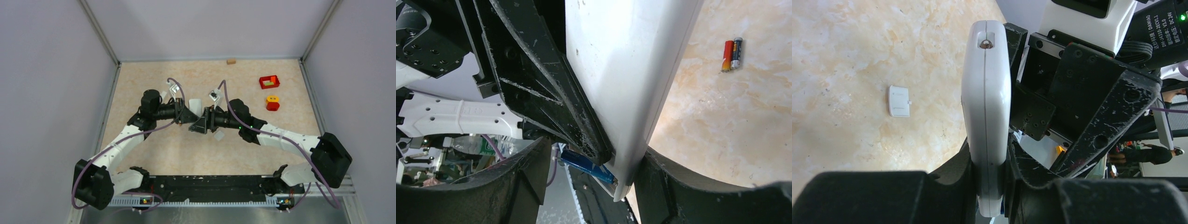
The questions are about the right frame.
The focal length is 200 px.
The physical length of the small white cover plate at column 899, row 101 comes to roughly 50 millimeters.
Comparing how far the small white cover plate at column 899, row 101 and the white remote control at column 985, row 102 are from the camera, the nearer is the white remote control.
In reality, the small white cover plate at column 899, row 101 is 35 millimeters wide.
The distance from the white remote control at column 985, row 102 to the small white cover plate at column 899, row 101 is 300 millimeters.
